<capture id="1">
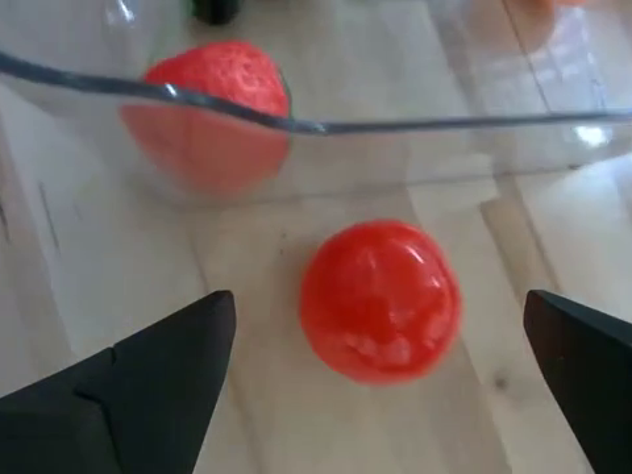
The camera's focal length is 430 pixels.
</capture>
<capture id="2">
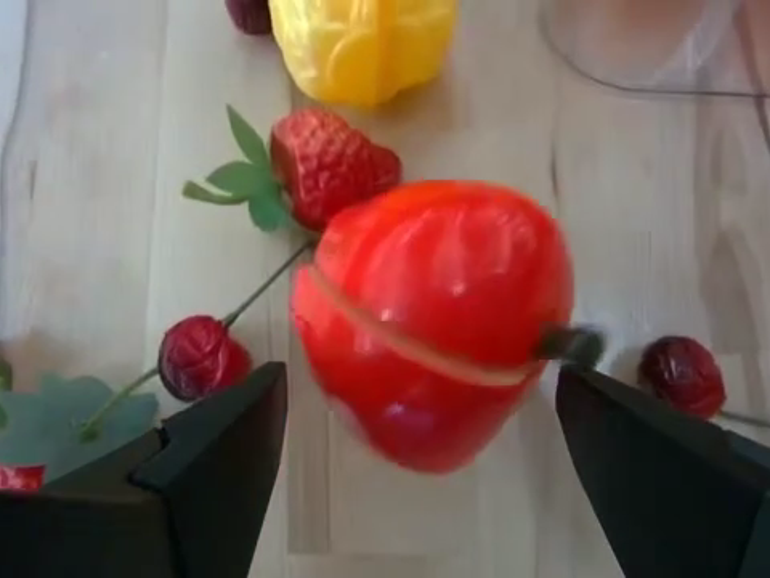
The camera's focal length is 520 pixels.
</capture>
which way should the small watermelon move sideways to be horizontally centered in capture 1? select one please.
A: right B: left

A

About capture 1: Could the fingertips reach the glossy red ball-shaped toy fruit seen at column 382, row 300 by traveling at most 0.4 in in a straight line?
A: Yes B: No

B

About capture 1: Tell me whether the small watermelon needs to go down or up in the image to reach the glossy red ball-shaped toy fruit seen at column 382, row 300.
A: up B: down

B

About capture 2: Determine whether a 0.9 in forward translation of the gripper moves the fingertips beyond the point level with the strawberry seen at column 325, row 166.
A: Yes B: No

B

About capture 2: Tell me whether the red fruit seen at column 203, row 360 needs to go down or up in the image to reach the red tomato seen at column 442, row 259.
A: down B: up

B

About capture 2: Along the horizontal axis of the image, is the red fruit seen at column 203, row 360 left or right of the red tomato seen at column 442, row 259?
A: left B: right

A

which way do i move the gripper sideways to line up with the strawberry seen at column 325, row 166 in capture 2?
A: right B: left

B

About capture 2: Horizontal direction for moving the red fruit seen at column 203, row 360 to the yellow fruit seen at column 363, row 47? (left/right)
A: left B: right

B

